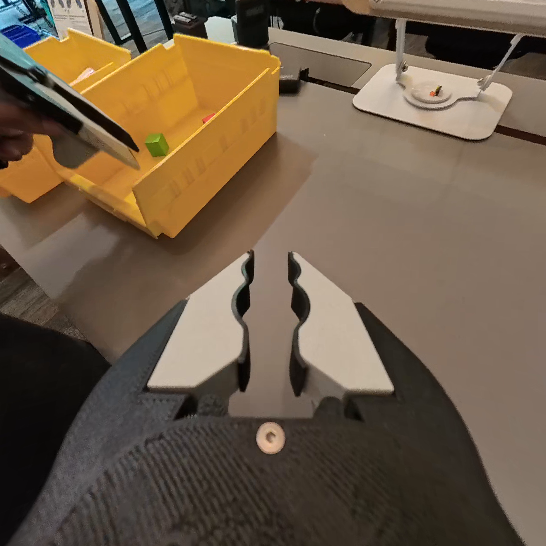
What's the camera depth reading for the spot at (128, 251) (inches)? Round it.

13

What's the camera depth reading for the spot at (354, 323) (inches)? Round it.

3

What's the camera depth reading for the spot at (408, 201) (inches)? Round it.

13

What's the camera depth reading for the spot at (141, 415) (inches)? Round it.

2

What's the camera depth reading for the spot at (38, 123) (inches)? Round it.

9

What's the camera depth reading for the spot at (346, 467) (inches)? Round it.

2

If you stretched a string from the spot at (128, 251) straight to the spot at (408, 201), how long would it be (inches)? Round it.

15

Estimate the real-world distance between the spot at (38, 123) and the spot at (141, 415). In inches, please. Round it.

12

